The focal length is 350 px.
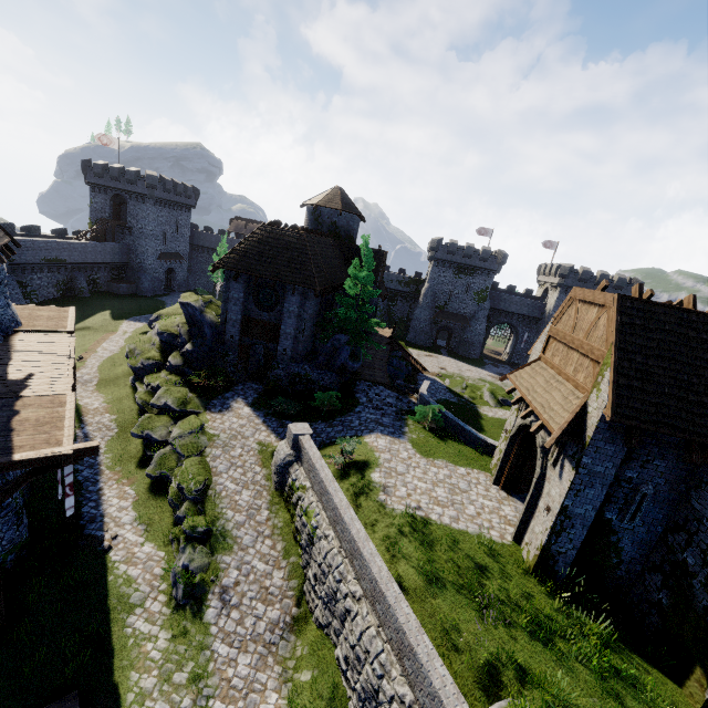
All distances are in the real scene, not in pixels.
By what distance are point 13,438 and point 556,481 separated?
16.5 m

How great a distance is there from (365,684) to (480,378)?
134 feet

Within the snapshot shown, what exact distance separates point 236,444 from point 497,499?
13.1 meters

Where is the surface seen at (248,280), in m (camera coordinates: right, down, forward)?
(-6.97, -4.85, 23.34)

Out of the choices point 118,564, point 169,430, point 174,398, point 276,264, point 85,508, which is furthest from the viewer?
point 276,264

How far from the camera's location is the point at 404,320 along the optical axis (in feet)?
206

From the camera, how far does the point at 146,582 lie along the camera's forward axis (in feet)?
43.0

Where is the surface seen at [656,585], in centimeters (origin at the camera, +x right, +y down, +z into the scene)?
(883, 677, 1034)

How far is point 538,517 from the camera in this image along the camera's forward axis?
11836mm

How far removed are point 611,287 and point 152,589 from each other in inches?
2508

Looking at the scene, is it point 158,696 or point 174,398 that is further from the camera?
point 174,398

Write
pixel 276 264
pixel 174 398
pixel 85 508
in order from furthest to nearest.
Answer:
pixel 276 264 > pixel 174 398 > pixel 85 508

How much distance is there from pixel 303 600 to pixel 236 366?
15283 mm

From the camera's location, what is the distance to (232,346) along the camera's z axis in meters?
24.4

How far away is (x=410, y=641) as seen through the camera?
28.9 ft

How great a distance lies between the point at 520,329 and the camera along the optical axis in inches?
2371

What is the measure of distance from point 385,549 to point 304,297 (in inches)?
613

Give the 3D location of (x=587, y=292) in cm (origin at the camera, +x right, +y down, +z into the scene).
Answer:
(806, -212, 1220)

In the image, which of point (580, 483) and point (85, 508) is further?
point (85, 508)

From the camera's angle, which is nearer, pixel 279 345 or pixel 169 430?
pixel 169 430

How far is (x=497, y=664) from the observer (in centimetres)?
871

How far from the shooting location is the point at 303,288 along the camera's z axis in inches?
896

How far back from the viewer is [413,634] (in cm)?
898
